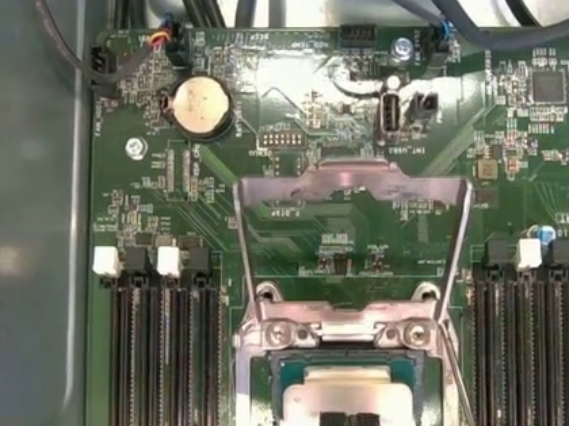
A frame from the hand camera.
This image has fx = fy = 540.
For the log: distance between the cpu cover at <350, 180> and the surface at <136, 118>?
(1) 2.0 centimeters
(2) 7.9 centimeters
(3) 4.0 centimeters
2
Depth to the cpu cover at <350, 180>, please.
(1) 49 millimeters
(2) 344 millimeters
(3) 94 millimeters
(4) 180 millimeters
4
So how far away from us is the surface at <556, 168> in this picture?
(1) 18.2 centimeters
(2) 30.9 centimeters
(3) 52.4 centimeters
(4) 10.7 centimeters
1
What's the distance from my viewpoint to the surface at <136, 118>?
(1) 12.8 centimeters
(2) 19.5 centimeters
2
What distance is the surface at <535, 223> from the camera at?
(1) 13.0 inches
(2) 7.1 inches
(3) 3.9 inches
2
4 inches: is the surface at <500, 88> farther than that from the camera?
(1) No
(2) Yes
2
